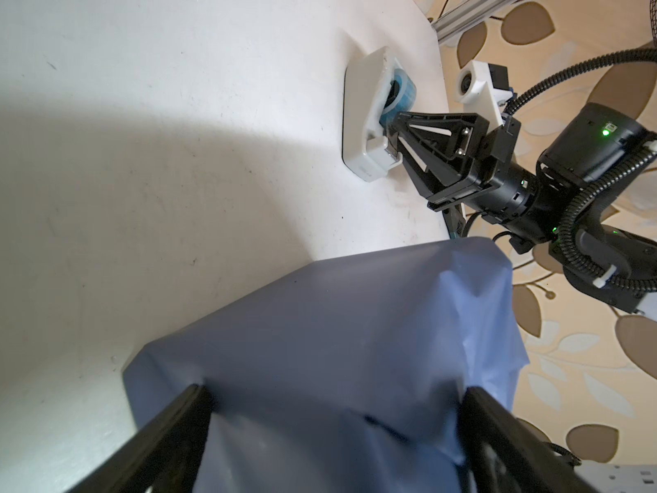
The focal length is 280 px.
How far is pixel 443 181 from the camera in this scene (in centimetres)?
25.8

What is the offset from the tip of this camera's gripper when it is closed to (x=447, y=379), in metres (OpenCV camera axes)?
(0.035, -0.012, -0.010)

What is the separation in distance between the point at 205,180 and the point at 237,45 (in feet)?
0.322

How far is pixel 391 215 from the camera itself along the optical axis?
334 mm

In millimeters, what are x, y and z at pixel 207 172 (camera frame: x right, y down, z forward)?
(-71, -42, 166)

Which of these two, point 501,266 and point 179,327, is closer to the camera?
point 501,266

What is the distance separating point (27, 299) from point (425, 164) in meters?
0.292

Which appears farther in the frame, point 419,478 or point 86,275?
point 86,275

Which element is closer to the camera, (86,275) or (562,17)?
(86,275)

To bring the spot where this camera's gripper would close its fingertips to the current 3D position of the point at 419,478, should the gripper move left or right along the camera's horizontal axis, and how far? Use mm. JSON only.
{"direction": "right", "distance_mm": 21}

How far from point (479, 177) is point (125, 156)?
0.253 m

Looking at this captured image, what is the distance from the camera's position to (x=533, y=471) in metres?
0.059

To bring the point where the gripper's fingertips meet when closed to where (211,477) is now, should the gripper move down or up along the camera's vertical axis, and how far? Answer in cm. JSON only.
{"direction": "down", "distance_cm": 2.4}

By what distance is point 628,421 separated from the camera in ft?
1.708

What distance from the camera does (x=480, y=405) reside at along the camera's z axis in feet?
0.258

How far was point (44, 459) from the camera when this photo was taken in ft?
0.357

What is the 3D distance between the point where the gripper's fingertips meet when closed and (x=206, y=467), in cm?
4.9

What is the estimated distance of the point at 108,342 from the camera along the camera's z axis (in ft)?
0.414

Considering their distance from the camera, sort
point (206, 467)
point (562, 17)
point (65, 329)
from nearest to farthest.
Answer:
point (206, 467)
point (65, 329)
point (562, 17)

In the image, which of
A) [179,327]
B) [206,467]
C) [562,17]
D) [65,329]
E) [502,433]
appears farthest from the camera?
[562,17]

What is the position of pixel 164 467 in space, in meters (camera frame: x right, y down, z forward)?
(-0.042, 0.054, 0.073)

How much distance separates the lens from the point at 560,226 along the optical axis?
0.252m

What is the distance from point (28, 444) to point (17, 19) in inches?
6.11

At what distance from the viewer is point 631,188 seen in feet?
1.574

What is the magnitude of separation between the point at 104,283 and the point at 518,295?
731 mm

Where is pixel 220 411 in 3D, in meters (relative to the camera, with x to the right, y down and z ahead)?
(-0.036, 0.051, 0.093)

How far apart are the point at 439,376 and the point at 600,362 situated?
713 millimetres
